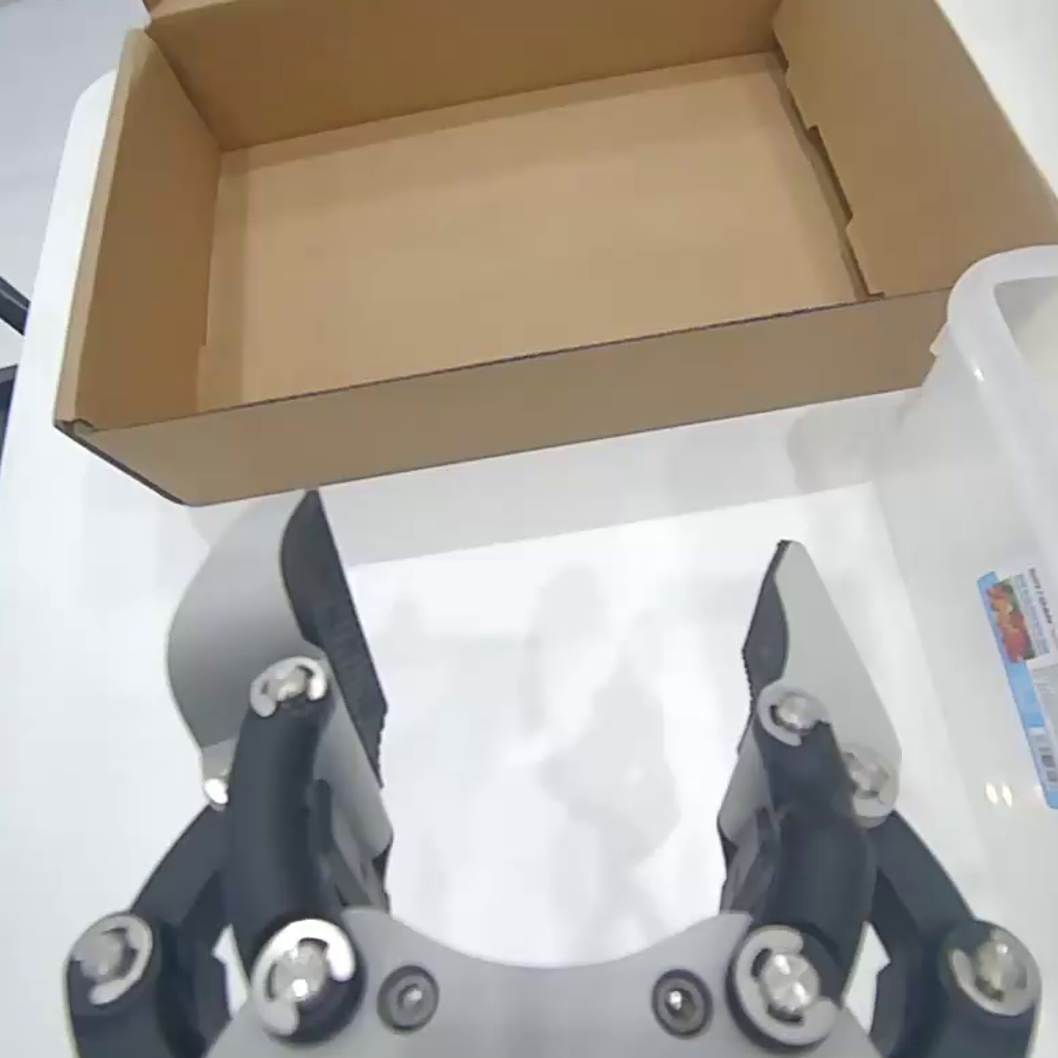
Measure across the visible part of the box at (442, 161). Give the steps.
Actual span: about 32.4 cm
Edges: (101, 161), (1029, 161)
Span in the image = 1029 - 101 = 928 px
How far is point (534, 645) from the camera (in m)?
0.234
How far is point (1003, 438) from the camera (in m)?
0.147
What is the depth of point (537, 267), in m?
0.288
